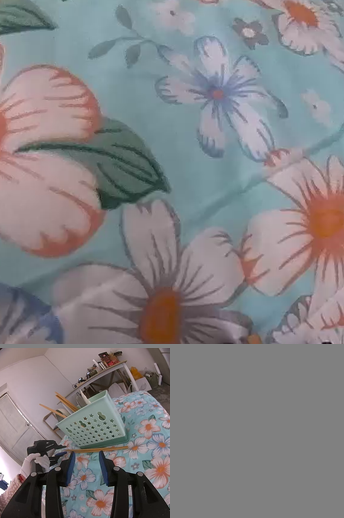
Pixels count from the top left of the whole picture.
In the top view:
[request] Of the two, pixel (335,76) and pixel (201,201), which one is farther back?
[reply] pixel (335,76)
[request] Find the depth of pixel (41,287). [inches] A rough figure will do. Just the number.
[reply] 3
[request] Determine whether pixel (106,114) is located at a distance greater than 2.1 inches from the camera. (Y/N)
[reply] Y
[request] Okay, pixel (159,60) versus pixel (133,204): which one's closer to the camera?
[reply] pixel (133,204)
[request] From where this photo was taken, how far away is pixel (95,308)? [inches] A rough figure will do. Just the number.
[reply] 3
